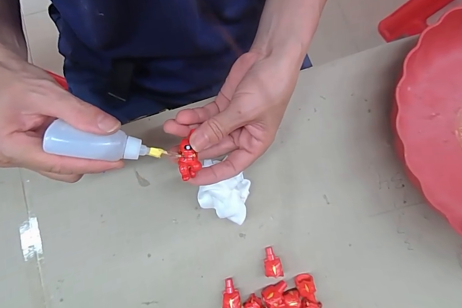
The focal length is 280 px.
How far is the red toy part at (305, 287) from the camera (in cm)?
25.7
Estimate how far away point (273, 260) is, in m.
0.255
